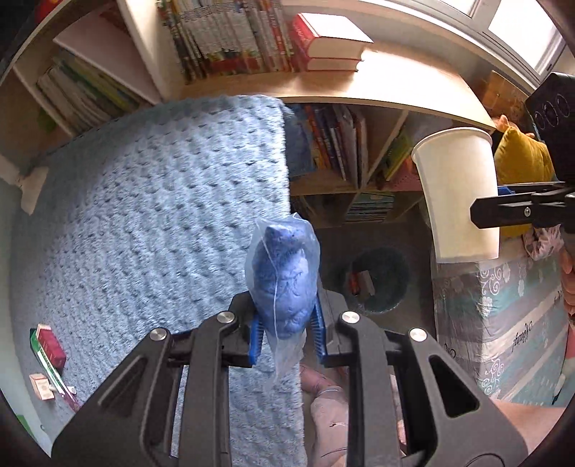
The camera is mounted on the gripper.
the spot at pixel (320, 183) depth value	62.5 centimeters
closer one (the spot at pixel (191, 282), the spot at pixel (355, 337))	The spot at pixel (355, 337)
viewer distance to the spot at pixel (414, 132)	39.1 centimeters
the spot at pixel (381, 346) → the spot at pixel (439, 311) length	88.1 centimeters
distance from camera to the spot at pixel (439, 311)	67.1 centimeters
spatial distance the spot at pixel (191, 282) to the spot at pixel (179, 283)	1.3 centimeters
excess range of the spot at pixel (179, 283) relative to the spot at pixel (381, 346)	12.6 centimeters
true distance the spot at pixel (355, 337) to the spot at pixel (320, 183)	58.3 centimeters
